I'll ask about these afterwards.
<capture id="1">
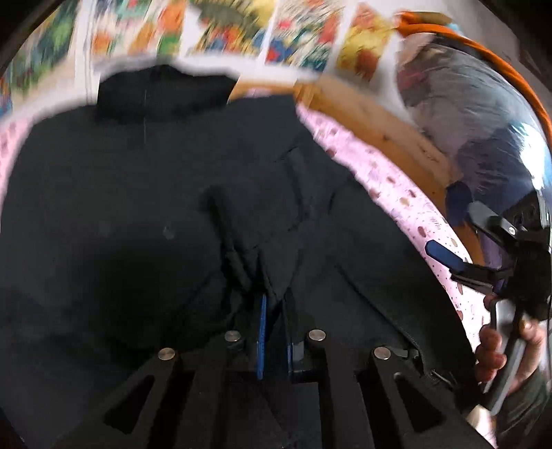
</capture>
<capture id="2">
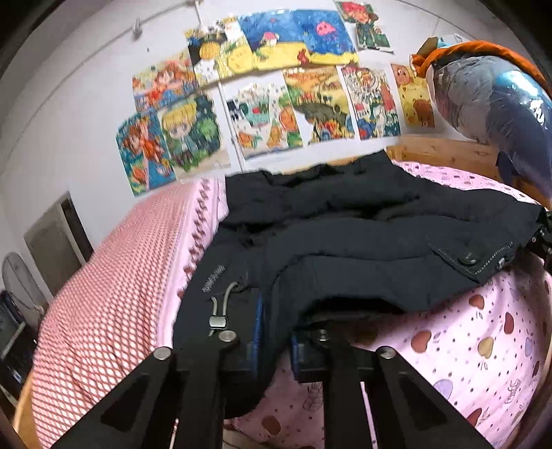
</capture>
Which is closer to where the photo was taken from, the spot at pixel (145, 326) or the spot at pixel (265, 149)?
That's the spot at pixel (145, 326).

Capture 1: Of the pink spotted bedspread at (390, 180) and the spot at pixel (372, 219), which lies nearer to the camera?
Should be the spot at pixel (372, 219).

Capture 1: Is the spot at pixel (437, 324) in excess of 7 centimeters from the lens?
Yes.

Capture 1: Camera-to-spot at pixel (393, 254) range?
I'd estimate 23.8 centimeters.

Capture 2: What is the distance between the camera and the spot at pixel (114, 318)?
It's roughly 19.2 centimeters from the lens.

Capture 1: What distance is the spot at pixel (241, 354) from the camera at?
It's roughly 7.1 centimeters from the lens.

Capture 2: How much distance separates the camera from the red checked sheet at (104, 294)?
I'd estimate 21.6 centimeters.

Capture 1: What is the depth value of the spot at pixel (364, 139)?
About 52.6 centimeters from the camera.

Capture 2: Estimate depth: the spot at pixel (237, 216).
Maybe 40.3 centimeters.

